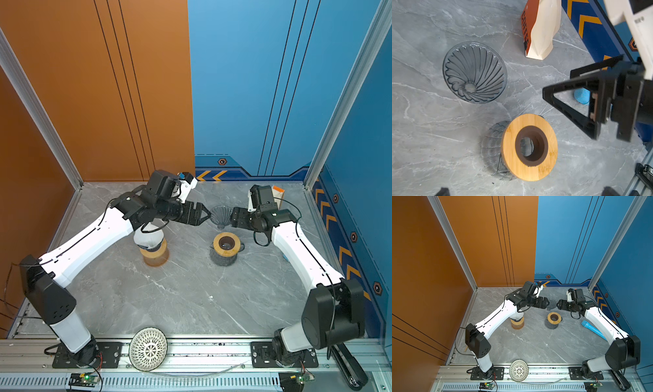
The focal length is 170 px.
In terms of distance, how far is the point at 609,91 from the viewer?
0.511 ft

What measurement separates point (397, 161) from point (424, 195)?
7.0cm

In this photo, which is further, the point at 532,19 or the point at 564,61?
the point at 564,61

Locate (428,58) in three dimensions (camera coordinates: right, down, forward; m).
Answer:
(-0.192, -0.074, 0.356)

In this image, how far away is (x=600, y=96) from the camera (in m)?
0.161

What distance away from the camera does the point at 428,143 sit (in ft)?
1.028

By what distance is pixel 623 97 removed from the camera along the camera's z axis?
16.1cm

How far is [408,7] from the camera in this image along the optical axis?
0.370 m

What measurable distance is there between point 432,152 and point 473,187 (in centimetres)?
9.6

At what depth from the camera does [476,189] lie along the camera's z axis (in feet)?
1.062

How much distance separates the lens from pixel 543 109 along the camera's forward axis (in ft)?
1.442

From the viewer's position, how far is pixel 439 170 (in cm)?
30.9

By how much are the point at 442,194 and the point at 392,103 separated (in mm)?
296

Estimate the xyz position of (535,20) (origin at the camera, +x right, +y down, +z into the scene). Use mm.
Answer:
(30, -167, 396)

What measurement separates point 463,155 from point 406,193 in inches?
3.92

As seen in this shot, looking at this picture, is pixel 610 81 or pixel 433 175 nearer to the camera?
pixel 610 81

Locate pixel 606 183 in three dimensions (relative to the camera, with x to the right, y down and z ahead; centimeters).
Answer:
(22.9, 21.7, 45.5)

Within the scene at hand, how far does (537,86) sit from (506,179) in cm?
22.3

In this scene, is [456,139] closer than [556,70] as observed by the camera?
Yes

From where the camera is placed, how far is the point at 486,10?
1.486 ft

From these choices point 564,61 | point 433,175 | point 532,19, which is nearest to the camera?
point 433,175

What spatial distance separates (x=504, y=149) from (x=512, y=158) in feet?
0.060

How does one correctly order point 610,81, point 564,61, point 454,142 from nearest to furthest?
point 610,81
point 454,142
point 564,61
